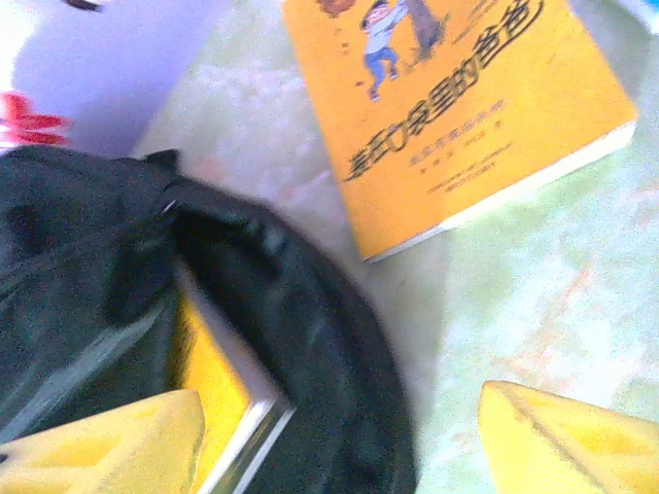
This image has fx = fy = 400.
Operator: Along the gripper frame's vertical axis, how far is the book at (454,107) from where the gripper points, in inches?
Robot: 2.0 in up
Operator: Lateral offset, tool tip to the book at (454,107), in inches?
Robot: 2.4 in right
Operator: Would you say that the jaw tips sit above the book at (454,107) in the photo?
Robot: no
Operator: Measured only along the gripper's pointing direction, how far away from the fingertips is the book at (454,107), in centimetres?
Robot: ~14.9 cm
